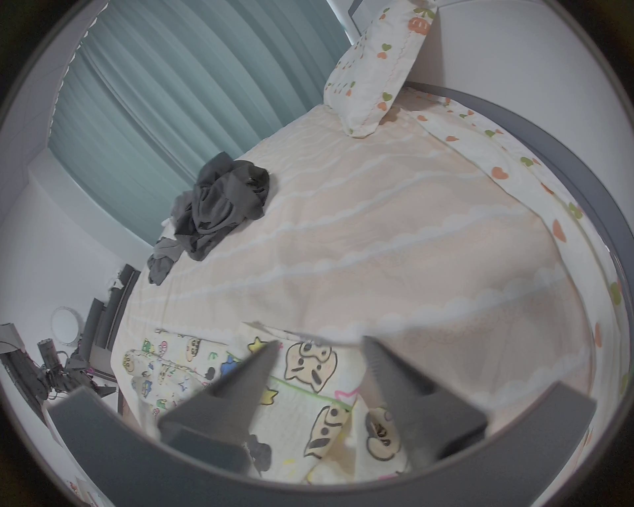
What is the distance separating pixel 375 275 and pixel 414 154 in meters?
0.21

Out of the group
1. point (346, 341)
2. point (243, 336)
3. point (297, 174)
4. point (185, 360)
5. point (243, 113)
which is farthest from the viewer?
point (243, 113)

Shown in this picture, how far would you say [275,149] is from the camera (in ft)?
1.92

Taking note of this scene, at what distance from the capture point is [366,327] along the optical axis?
0.437 feet

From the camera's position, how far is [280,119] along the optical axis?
1053mm

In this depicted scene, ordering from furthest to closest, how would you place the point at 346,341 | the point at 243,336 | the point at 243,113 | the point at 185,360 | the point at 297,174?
the point at 243,113 → the point at 297,174 → the point at 185,360 → the point at 243,336 → the point at 346,341

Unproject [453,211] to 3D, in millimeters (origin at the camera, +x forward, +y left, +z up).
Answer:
(145, -141, 44)

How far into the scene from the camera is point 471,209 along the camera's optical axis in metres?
0.13

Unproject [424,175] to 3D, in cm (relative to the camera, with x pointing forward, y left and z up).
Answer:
(18.8, -14.0, 10.1)

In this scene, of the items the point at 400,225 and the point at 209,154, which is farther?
the point at 209,154

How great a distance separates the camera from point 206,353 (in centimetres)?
19.2

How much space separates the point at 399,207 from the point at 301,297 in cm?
14.9

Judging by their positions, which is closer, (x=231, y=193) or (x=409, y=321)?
(x=409, y=321)

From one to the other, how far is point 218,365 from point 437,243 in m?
0.28

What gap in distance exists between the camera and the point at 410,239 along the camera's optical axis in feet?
0.51

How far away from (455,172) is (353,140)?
0.24 meters

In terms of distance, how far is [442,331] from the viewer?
0.337 ft

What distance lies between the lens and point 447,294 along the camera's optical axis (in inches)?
4.48

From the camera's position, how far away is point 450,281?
0.12 m

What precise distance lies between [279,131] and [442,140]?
92.2 cm

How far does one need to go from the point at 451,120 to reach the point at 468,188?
208 mm

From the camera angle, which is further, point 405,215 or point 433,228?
point 405,215

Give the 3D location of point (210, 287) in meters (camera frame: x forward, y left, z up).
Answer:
(0.278, 0.194, -0.062)
